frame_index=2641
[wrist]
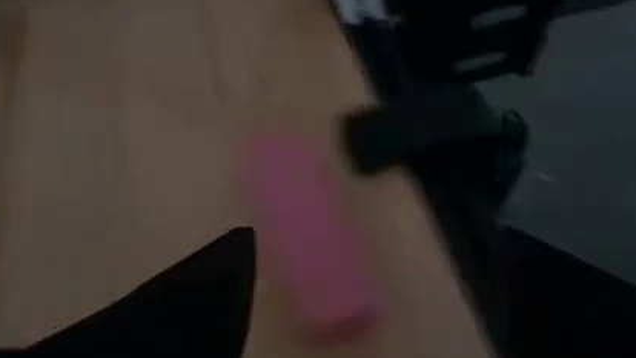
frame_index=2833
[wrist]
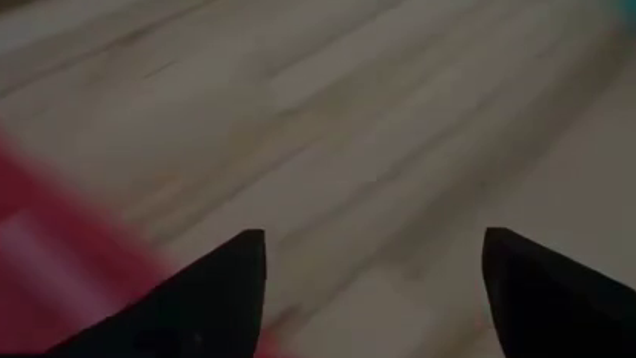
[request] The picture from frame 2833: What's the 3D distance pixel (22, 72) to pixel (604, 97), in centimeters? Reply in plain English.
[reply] The distance from pixel (22, 72) to pixel (604, 97) is 37.8 centimeters.
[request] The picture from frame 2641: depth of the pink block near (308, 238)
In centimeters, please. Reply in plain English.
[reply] The distance between the lens and the pink block near (308, 238) is 17.6 centimeters.
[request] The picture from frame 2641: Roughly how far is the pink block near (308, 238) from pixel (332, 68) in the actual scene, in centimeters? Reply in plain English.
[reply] The vector from the pink block near (308, 238) to pixel (332, 68) has a length of 8.6 centimeters.
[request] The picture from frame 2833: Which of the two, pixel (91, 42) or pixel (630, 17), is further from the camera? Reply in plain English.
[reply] As for pixel (91, 42) and pixel (630, 17), the farther away is pixel (630, 17).
